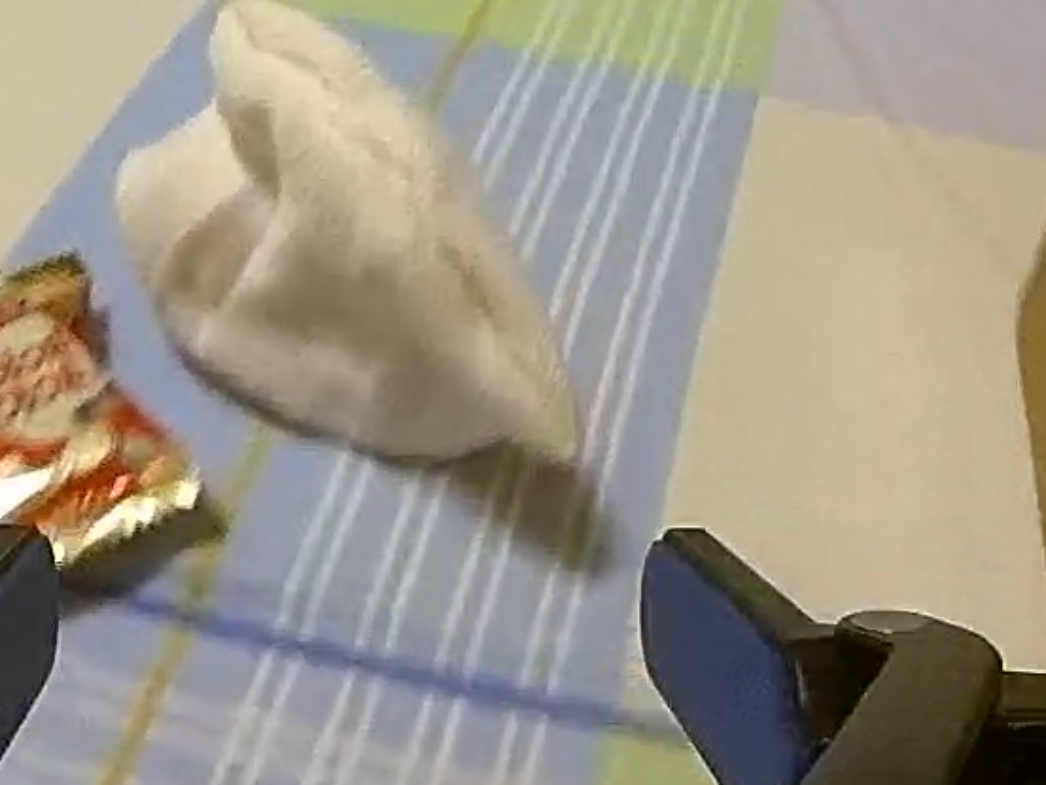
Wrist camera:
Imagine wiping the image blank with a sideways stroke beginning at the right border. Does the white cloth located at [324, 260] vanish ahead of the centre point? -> No.
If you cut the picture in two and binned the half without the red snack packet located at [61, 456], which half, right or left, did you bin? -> Right.
